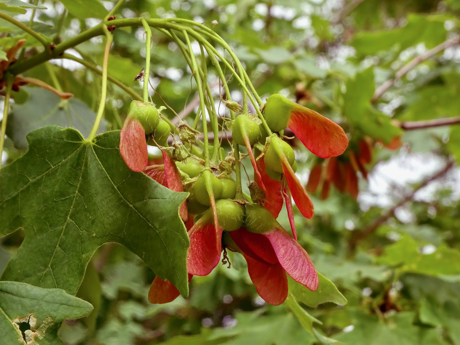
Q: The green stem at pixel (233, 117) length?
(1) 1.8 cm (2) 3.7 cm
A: 2
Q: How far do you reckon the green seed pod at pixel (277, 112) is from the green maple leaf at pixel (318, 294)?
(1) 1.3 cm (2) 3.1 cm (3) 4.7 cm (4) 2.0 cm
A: 3
